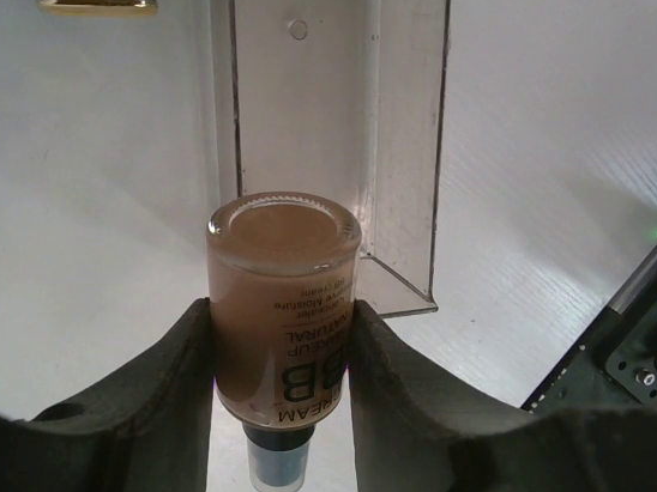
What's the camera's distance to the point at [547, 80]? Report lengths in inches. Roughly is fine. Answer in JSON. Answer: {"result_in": 11}
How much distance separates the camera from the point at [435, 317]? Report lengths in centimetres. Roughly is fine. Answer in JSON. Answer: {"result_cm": 30}
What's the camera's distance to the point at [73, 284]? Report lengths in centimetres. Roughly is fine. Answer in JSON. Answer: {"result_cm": 23}
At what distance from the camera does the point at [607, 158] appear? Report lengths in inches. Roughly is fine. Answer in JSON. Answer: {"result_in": 12}
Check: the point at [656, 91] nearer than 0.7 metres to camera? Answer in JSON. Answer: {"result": true}
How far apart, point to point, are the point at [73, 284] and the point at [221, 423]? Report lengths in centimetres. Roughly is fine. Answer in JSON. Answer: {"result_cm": 11}
